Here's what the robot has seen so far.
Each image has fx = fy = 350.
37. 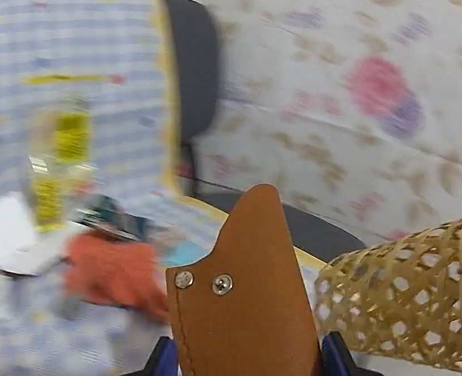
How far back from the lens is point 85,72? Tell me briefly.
The depth is 44.0 centimetres.

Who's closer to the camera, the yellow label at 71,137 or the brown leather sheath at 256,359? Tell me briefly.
The brown leather sheath, I think.

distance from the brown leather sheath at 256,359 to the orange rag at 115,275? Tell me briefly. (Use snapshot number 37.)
Around 20.8 centimetres, point to point.

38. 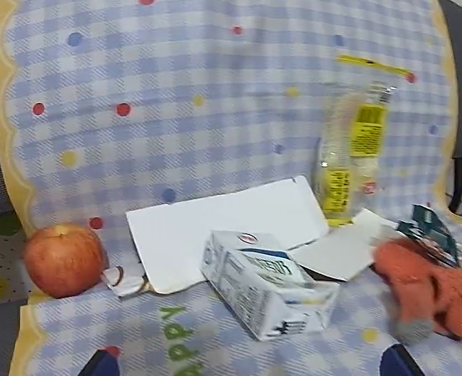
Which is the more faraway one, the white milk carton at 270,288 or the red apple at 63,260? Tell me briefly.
The red apple is the farther one.

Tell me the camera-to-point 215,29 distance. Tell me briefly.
Its depth is about 32.2 centimetres.

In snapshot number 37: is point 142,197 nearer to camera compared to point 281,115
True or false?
true

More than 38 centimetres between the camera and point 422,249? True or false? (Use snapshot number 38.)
false

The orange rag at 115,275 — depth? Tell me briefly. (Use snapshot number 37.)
Approximately 28.2 centimetres.

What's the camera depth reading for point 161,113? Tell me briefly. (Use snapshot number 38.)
I'd say 32.1 centimetres.

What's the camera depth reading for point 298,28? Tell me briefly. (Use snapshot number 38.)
It's 35.8 centimetres away.

